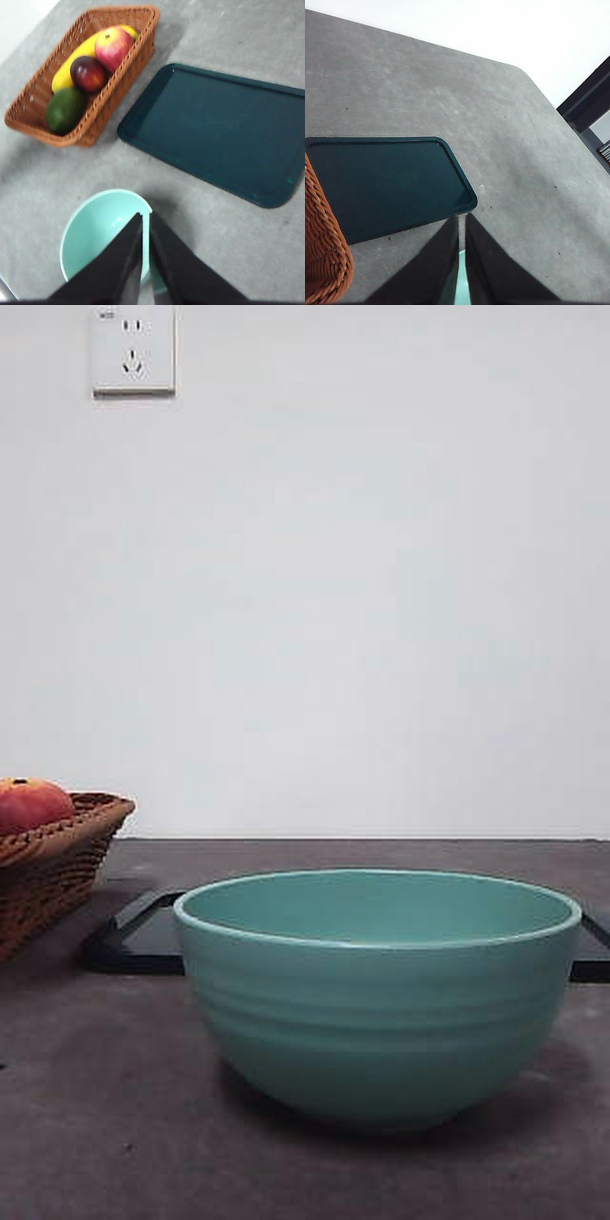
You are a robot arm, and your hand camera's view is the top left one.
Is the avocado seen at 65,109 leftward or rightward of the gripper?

Left for the avocado seen at 65,109.

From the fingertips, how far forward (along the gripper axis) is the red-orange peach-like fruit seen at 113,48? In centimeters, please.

Around 39.3cm to go.

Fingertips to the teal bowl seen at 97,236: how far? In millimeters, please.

260mm away.

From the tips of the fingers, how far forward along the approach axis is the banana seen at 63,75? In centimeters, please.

Close to 42.5cm.

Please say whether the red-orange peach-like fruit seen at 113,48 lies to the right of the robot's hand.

no

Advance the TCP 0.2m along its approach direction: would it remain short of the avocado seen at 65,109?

yes

